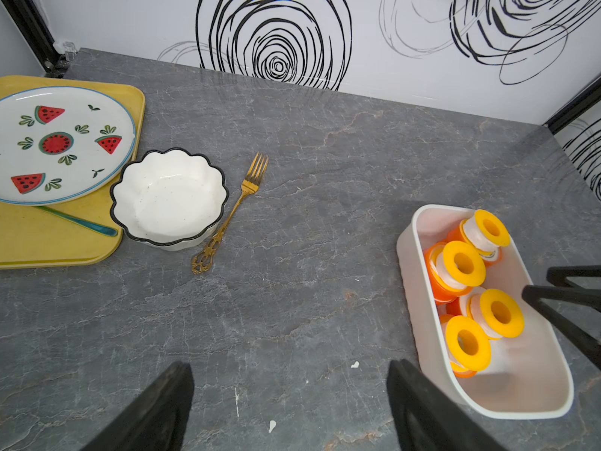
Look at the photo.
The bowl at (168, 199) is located thirty-three centimetres from the end effector's fingertips.
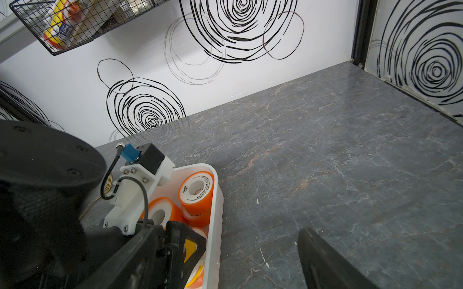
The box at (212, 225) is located thirteen centimetres from the end effector's fingertips.
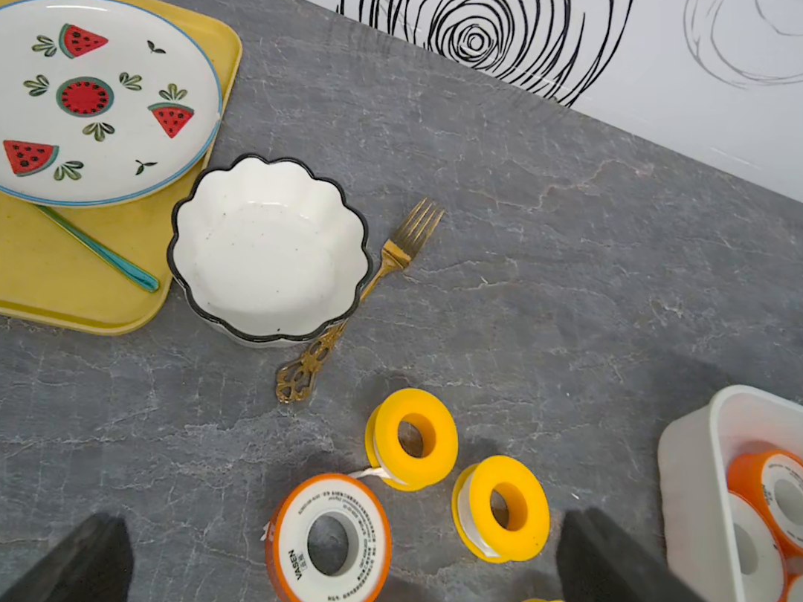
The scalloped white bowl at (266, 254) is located twenty-nine centimetres from the end effector's fingertips.
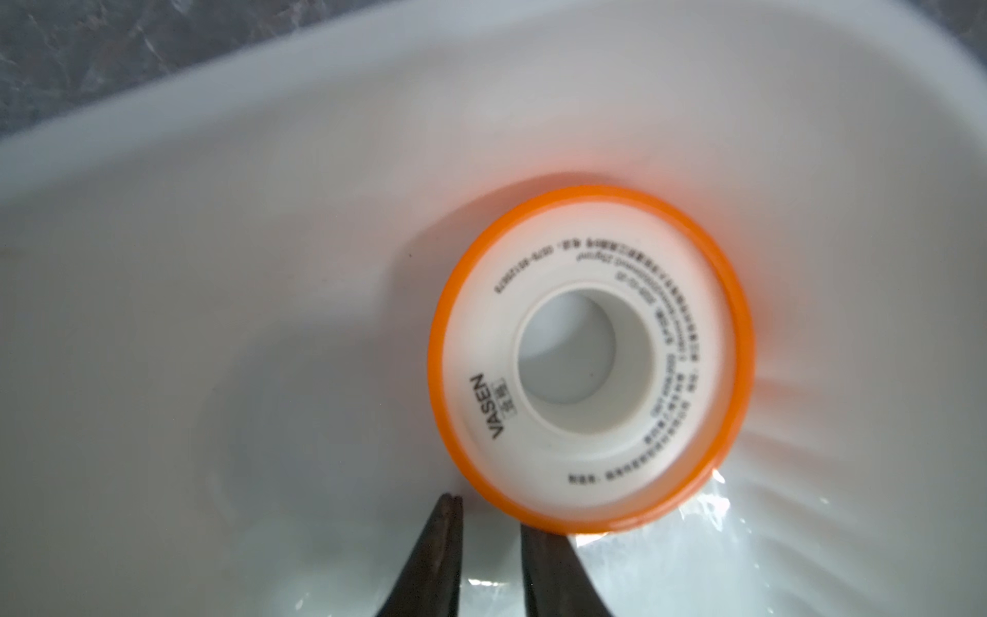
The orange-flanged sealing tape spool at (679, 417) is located five centimetres from the end effector's fingertips.
